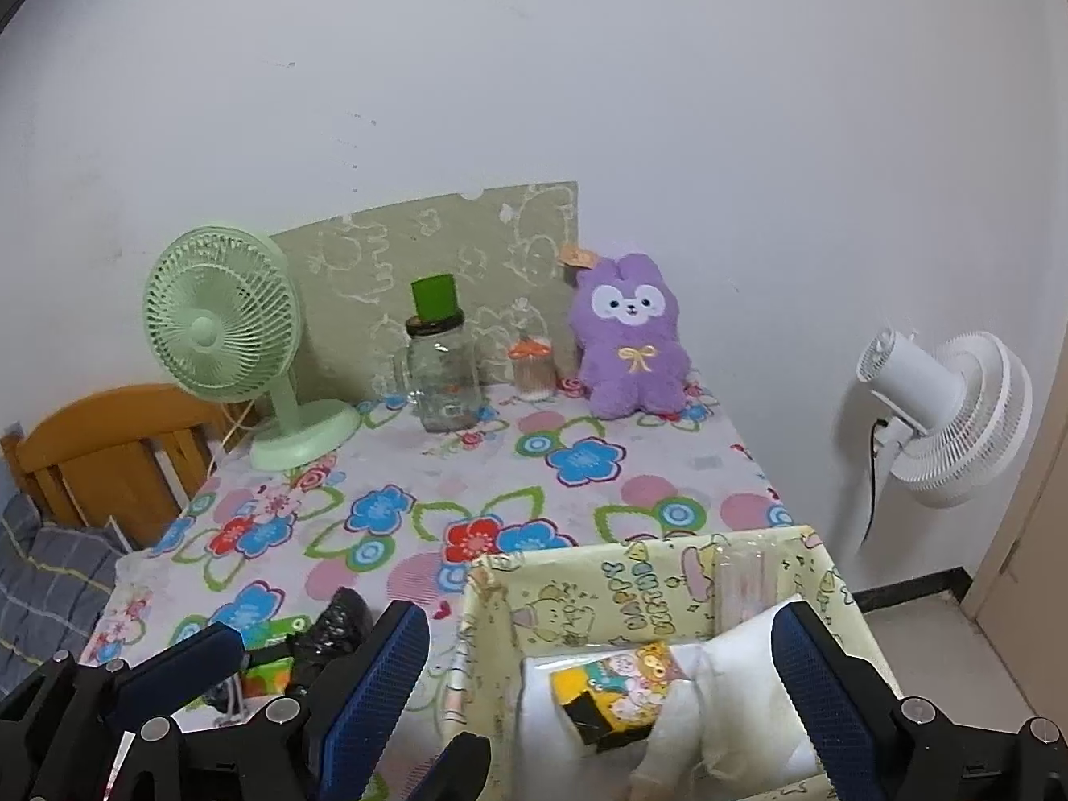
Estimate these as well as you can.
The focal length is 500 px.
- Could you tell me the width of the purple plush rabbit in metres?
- 0.118 m
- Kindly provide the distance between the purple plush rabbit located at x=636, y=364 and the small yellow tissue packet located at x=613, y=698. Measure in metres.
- 0.404 m
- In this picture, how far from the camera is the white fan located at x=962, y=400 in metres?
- 0.565 m
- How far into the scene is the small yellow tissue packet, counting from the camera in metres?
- 0.256 m
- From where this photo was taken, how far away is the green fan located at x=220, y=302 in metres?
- 0.381 m
